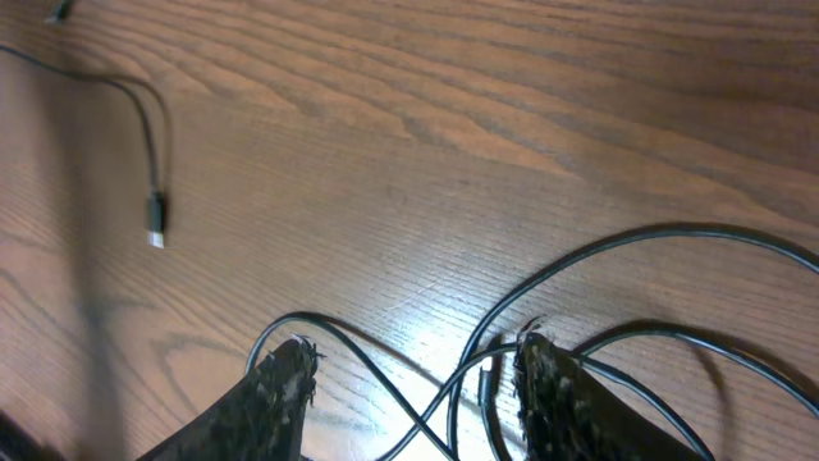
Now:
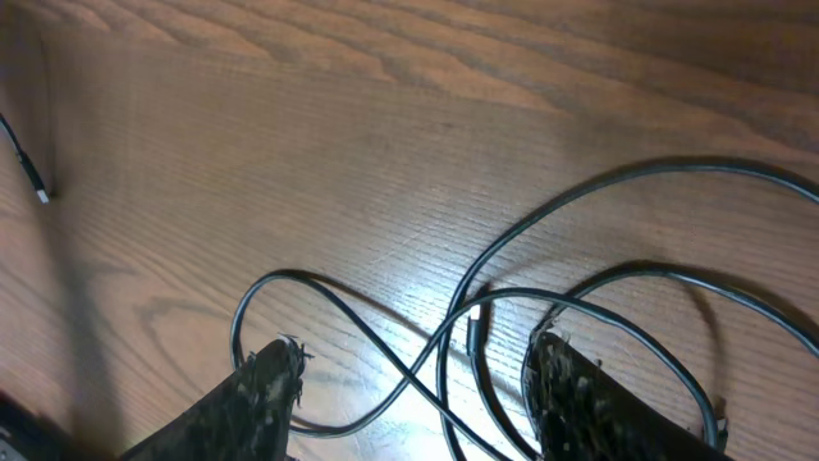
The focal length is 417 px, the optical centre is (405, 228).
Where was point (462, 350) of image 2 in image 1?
[473, 399]
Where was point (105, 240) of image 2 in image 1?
[128, 274]
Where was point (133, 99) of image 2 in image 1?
[166, 142]
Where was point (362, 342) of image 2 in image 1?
[375, 387]
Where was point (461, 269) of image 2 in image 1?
[474, 320]
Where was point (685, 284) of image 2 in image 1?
[692, 346]
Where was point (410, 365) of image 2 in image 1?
[421, 412]
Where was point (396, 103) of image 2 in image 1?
[415, 159]
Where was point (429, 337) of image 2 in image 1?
[441, 385]
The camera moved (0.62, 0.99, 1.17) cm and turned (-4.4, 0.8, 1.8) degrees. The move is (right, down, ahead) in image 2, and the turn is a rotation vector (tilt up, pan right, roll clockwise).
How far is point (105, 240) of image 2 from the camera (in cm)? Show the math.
In image 1: (128, 274)
Lens distortion: small
With the camera's turn undone = (128, 274) rotated by (4.4, -0.8, -1.8) degrees = (122, 251)
Parallax in x = 122 - 105 = 17 px
Pixels from centre = 122 - 405 = -283 px
Depth = (focal length * move right - pixels from centre * move ahead) / parallax = (417 * 0.62 - (-283) * 1.17) / 17 = (258.54 - (-331.11)) / 17 = 589.65 / 17 = 34.7 cm
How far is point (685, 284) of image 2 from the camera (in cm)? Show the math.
In image 1: (692, 346)
Lens distortion: small
With the camera's turn undone = (692, 346) rotated by (4.4, -0.8, -1.8) degrees = (682, 302)
Parallax in y = 302 - 284 = 18 px
Pixels from centre = 302 - 228 = 74 px
Depth = (focal length * move down - pixels from centre * move ahead) / parallax = (417 * 0.99 - 74 * 1.17) / 18 = (412.83 - 86.58) / 18 = 326.25 / 18 = 18.1 cm
